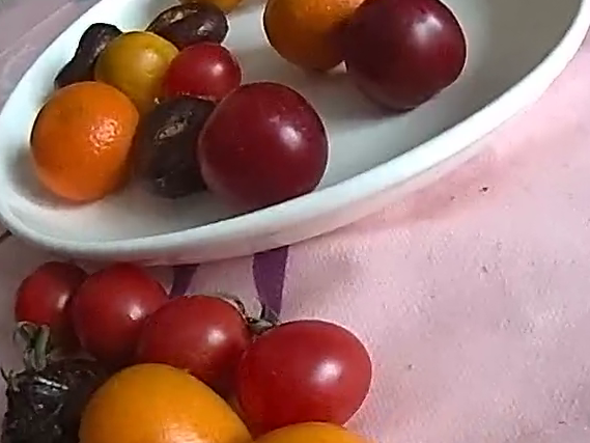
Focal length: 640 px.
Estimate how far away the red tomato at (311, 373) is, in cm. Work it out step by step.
Real size ≈ 3.1 cm
Endpoints: (237, 381), (372, 367)
Apparent size = √((372 − 237)² + (381 − 367)²) = 136 px
Distance from the camera = focal length × real size / apparent size = 640 × 3.1 / 136 = 14.6 cm
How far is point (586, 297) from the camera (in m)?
0.15
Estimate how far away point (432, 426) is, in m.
0.15
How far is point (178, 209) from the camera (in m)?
0.21
